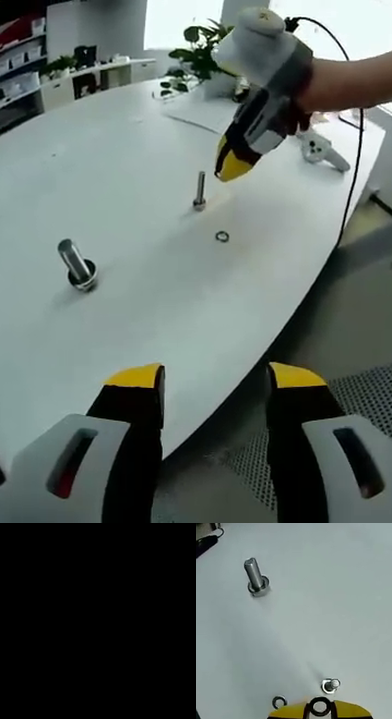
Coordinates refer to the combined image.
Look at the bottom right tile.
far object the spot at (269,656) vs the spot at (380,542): The spot at (380,542).
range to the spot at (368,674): 18.0 cm.
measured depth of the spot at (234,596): 26.5 cm.
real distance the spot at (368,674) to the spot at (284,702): 11.8 cm.
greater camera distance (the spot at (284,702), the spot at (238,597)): The spot at (238,597).
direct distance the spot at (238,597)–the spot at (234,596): 0.9 cm.
